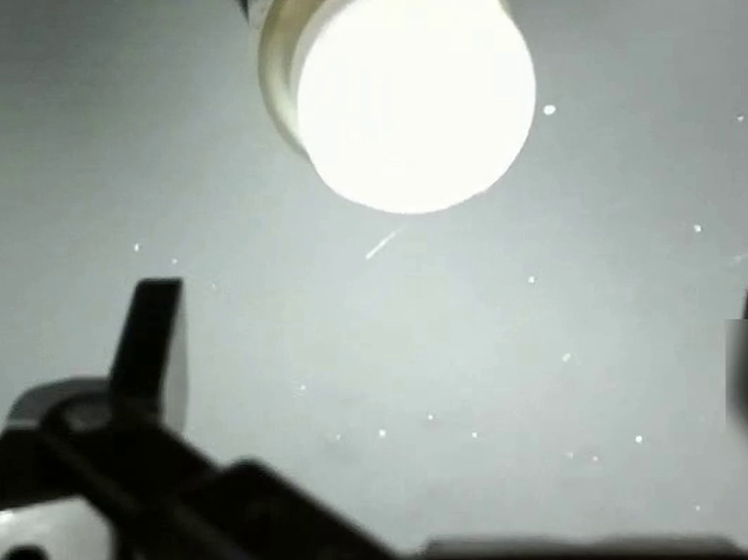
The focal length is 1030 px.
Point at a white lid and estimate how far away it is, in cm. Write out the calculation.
Pixel: (411, 76)
Edges: (293, 91), (535, 91)
Span in the image = 535 - 293 = 242 px
Actual span ~ 4.0 cm
Depth = focal length * actual span / span in the image = 1030 * 4.0 / 242 = 17.0 cm
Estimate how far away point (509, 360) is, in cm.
31.8
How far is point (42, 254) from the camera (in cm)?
29.5
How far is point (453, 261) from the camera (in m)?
0.304
